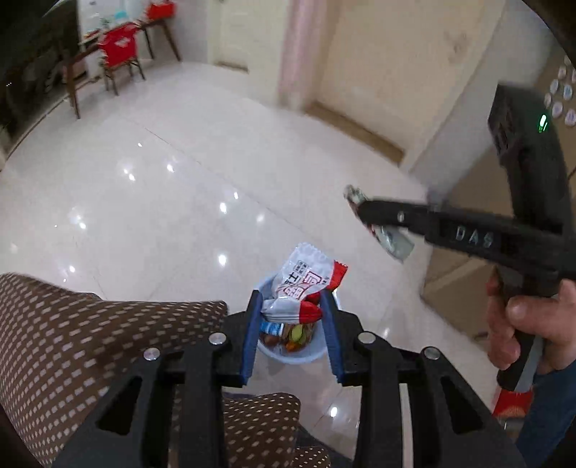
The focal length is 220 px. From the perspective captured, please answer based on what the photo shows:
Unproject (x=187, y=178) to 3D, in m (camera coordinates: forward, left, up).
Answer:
(1.021, 0.531, 0.327)

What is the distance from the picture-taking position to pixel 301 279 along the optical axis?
13.2 centimetres

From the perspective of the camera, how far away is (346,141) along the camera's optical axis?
1341 mm

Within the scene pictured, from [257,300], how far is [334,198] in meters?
1.032

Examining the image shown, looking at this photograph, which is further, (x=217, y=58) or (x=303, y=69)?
(x=217, y=58)

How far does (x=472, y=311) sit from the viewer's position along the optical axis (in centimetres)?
70.8

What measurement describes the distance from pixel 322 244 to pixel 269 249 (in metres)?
0.228

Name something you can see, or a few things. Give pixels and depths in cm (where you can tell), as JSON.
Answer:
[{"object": "pale blue trash bin", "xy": [284, 355]}, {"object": "red-white wrapper", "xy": [306, 284], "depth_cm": 12.9}]

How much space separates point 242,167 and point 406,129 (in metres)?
1.187

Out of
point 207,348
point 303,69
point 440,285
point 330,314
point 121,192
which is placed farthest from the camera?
point 303,69

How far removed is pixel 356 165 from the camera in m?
1.240

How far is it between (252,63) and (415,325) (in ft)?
6.206

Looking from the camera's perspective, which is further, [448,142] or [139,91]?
[139,91]

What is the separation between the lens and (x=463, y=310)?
2.448ft

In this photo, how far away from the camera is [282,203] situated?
1.024 m

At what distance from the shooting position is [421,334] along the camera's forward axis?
82.3 centimetres

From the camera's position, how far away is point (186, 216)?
0.923 metres

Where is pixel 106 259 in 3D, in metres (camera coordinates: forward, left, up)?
(0.764, 0.849, -0.080)
